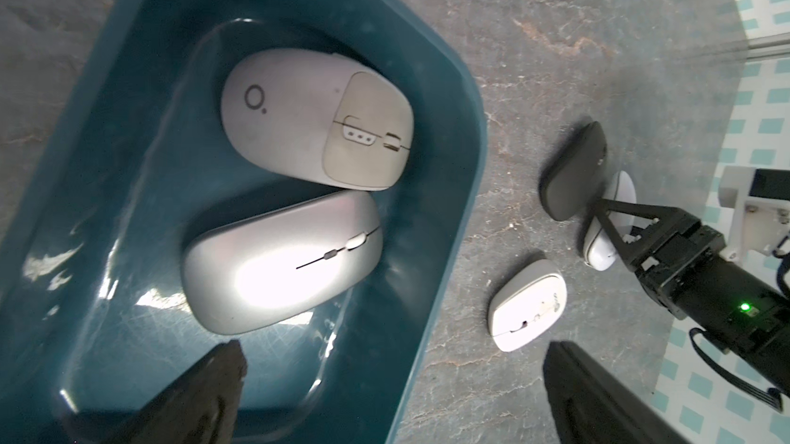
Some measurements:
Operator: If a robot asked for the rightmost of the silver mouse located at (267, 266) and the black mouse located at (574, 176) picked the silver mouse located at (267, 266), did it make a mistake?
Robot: yes
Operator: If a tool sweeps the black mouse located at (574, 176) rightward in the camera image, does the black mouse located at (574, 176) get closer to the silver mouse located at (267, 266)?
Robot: no
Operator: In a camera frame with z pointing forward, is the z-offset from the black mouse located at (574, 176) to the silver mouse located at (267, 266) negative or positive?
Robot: negative
